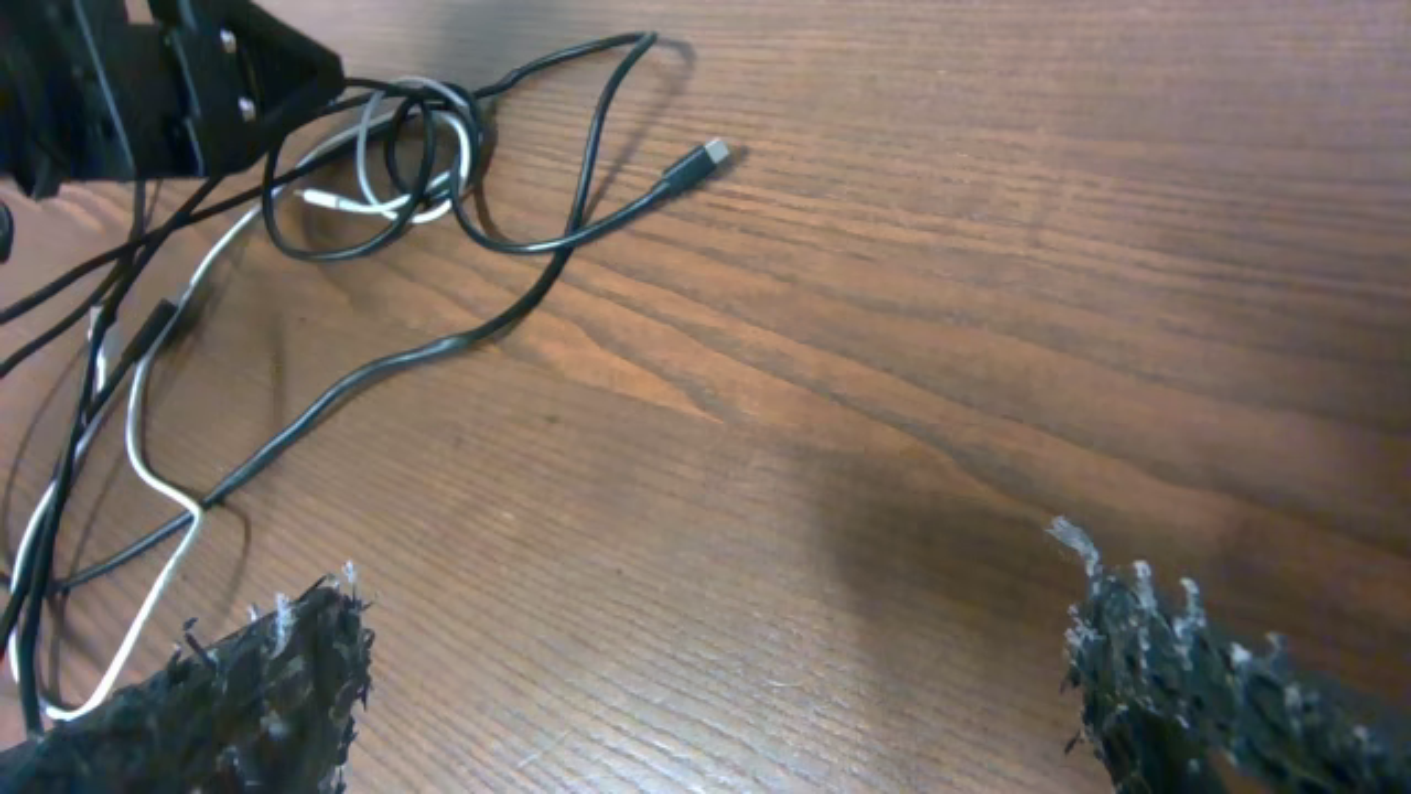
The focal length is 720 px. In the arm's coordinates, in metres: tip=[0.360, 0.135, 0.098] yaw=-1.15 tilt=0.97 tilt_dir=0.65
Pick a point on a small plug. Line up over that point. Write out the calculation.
Small plug: pixel (708, 155)
Spot straight below the gripper: (828, 721)
Error right in the image ~ -0.028 m
Error up in the image ~ 0.197 m
Image right, in the arm's axes = (cos(yaw), sin(yaw)) = (cos(-1.15), sin(-1.15)) = (0.408, -0.913)
Image up, in the arm's axes = (-sin(yaw), cos(yaw)) = (0.913, 0.408)
Move = error right * image right + error up * image up = -0.028 * (0.408, -0.913) + 0.197 * (0.913, 0.408) = (0.168, 0.106) m
New position = tip + move = (0.360, 0.135) + (0.168, 0.106) = (0.528, 0.241) m
Distance to move = sqrt(0.168**2 + 0.106**2) = 0.199 m
Already lined up (within 0.02 m)? 0.199 >= 0.02, so no
